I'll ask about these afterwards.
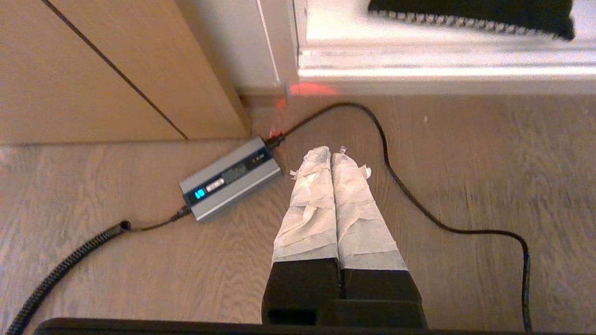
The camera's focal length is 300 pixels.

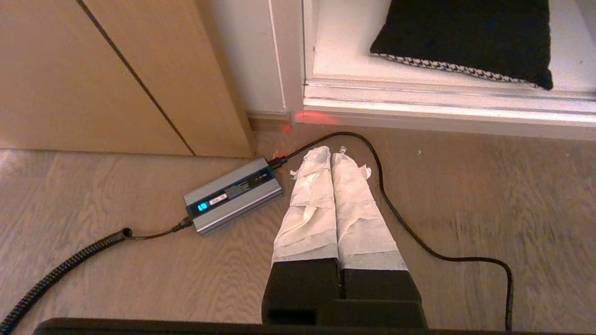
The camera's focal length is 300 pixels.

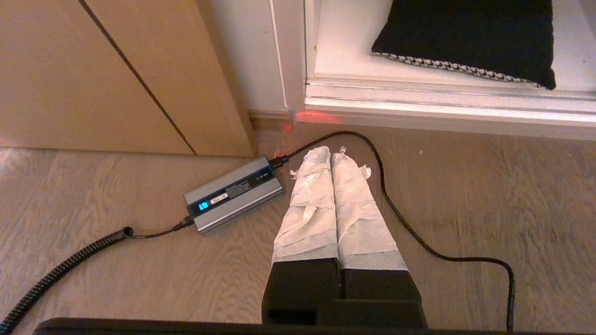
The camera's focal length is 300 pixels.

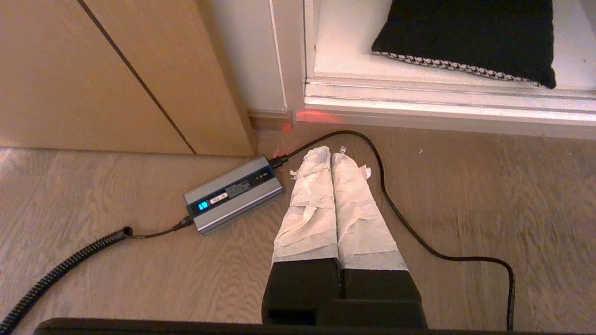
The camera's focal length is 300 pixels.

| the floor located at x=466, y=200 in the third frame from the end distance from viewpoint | 0.769 m |
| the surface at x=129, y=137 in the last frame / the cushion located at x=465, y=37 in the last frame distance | 0.904 m |
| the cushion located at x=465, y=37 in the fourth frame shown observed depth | 0.784 m |
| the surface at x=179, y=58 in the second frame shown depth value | 0.502 m |
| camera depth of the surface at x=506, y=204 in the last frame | 0.755 m |
